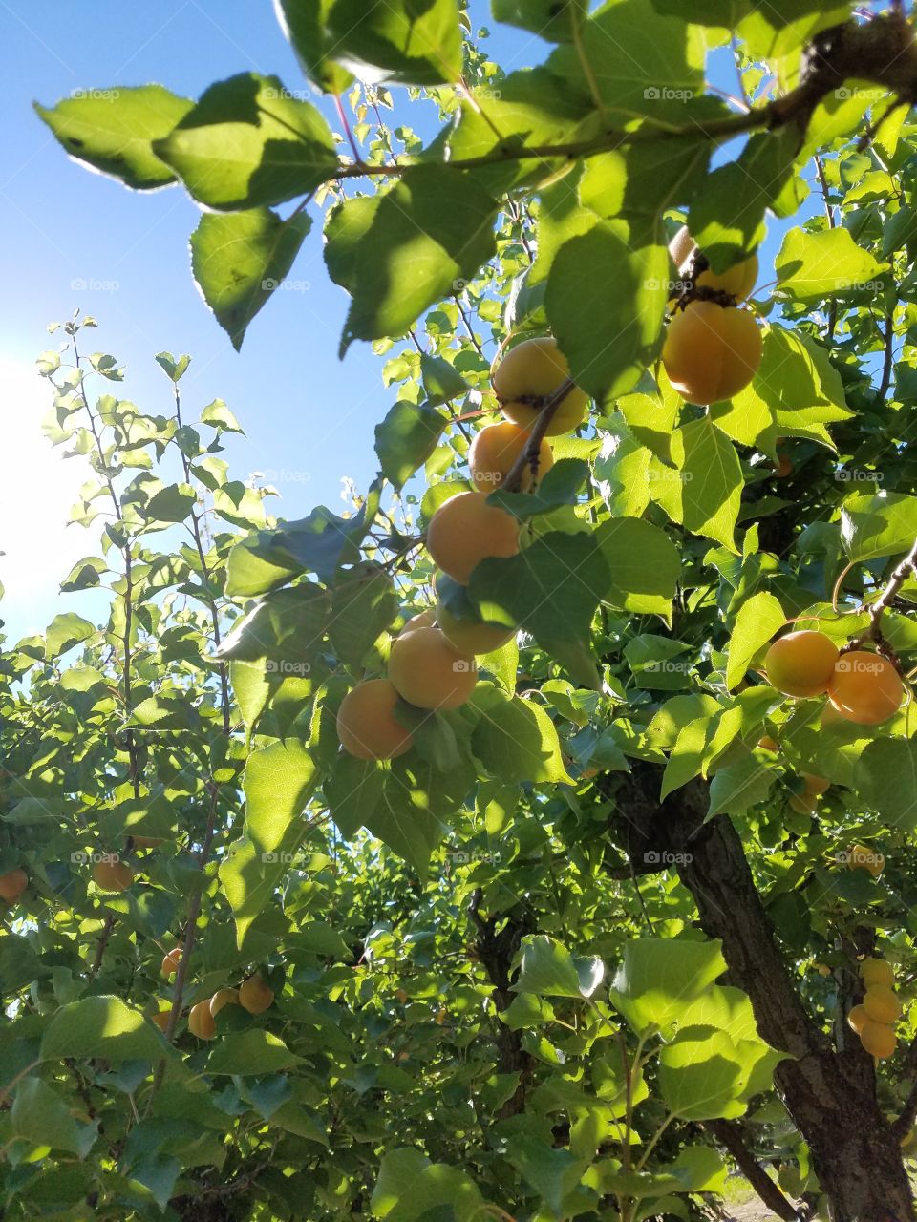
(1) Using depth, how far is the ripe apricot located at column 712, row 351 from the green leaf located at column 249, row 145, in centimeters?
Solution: Around 23.4 cm.
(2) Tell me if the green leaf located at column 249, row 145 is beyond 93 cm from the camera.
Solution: No.
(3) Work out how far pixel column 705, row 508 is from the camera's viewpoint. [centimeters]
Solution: Around 65.8 cm.
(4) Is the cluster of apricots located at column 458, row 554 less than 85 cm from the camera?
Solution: Yes.
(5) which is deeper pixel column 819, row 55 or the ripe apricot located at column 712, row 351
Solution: The ripe apricot located at column 712, row 351.
